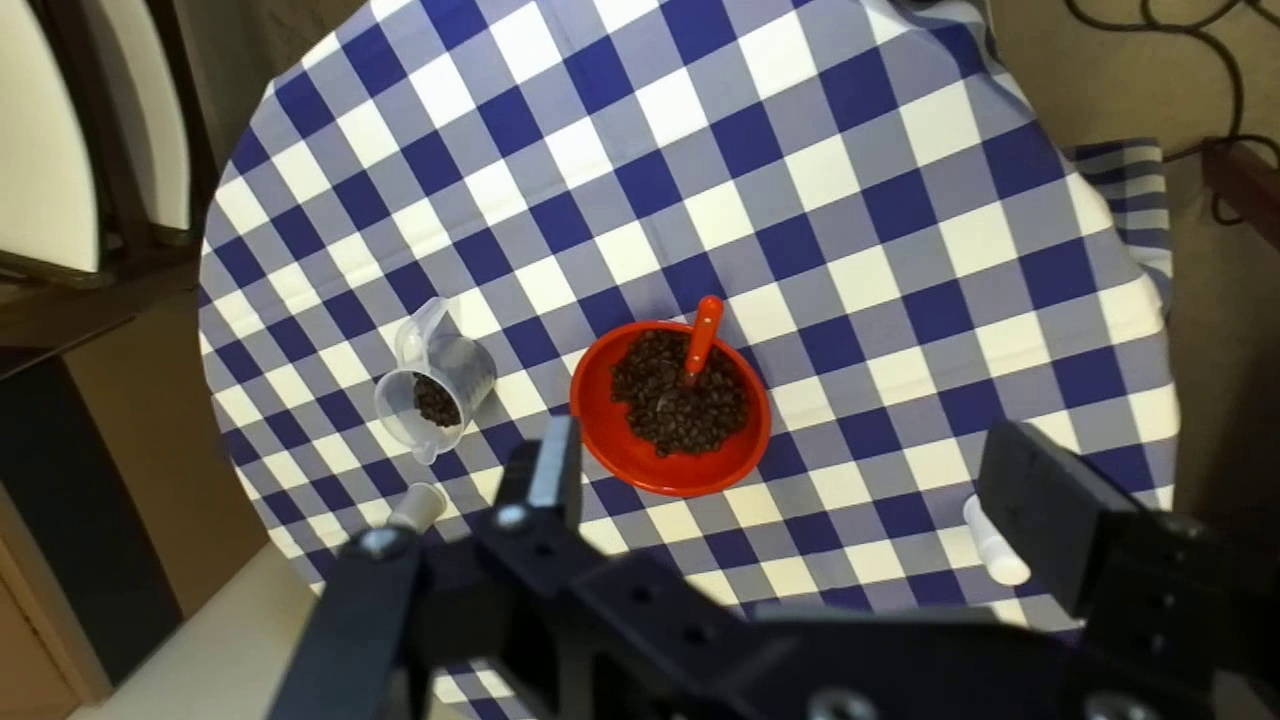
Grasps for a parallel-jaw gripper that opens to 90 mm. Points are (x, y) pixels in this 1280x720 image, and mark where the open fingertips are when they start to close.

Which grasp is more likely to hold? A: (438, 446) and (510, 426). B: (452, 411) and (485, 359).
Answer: B

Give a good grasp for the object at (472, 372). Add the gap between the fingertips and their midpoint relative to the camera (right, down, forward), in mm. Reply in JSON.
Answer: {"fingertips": [[391, 335], [451, 308]], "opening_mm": 69, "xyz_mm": [-183, -31, 613]}

